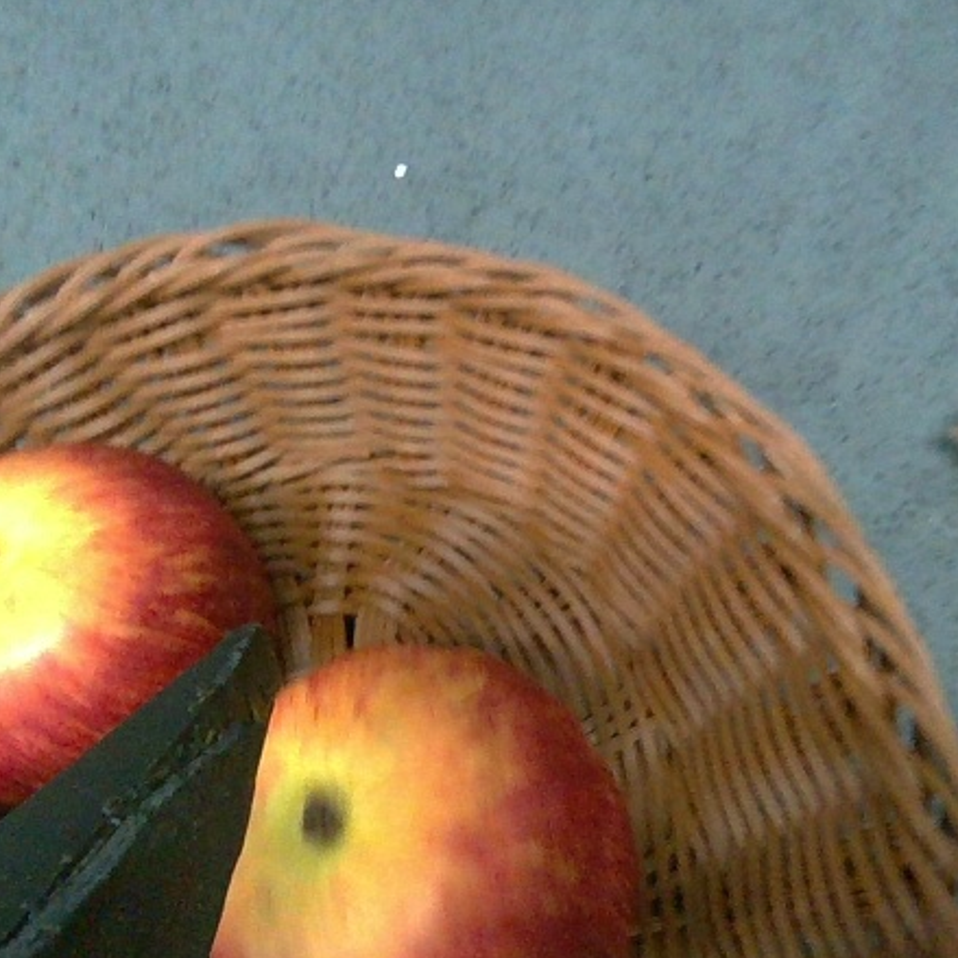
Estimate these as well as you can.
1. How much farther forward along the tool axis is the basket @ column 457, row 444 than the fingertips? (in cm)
11.2 cm ahead.
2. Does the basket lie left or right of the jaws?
Left.
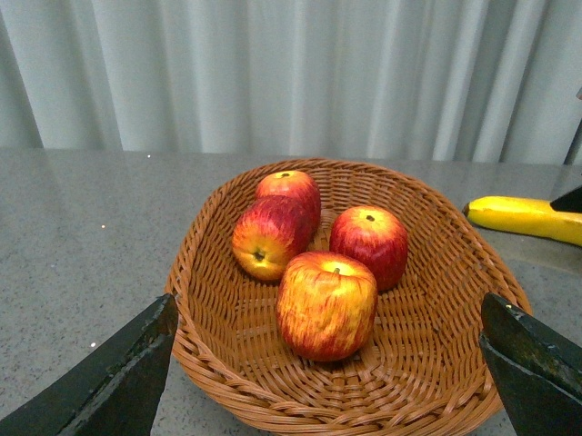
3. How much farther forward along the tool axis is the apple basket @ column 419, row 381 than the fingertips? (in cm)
7.6 cm ahead.
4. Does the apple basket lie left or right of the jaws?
Right.
